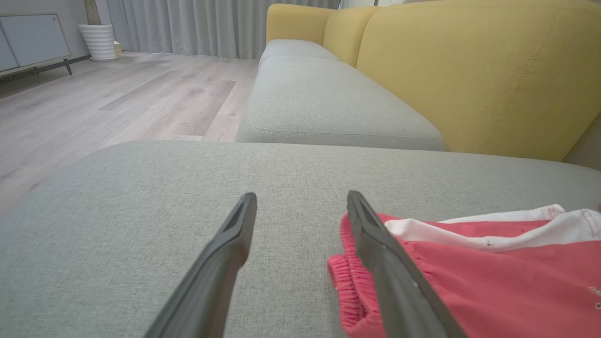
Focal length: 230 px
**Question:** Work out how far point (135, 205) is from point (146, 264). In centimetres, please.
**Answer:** They're about 8.6 centimetres apart.

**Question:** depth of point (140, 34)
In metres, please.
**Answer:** Roughly 3.060 metres.

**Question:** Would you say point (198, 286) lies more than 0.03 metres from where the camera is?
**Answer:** Yep.

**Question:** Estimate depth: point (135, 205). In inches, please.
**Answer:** Depth: 9.7 inches.

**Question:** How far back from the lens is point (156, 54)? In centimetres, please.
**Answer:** It's 306.4 centimetres away.

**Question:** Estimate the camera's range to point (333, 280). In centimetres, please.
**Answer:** 18.4 centimetres, roughly.

